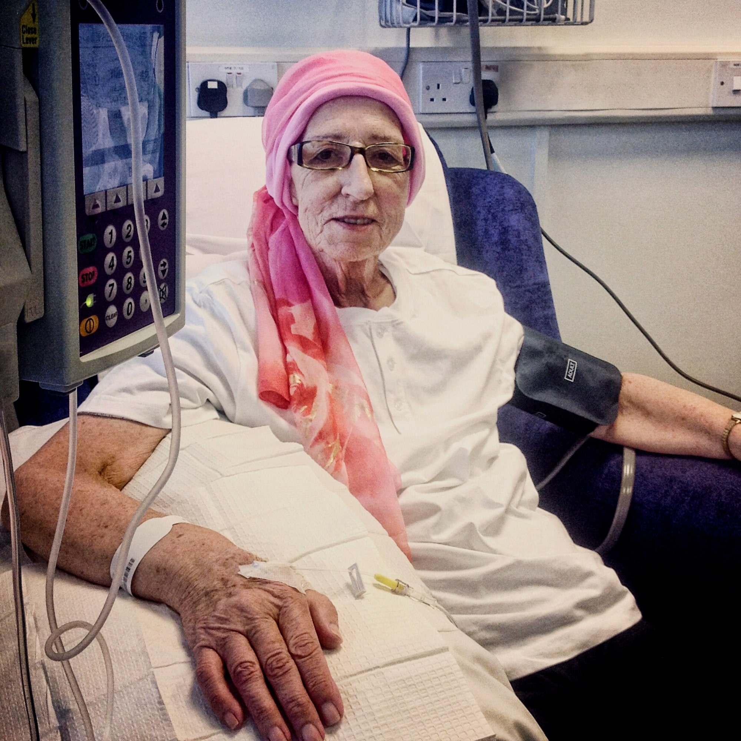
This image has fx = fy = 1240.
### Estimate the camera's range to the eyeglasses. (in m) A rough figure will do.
1.3 m

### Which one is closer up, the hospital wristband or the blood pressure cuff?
the hospital wristband

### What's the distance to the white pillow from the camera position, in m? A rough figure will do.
1.5 m

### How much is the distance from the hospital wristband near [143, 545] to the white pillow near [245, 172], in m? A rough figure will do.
0.6 m

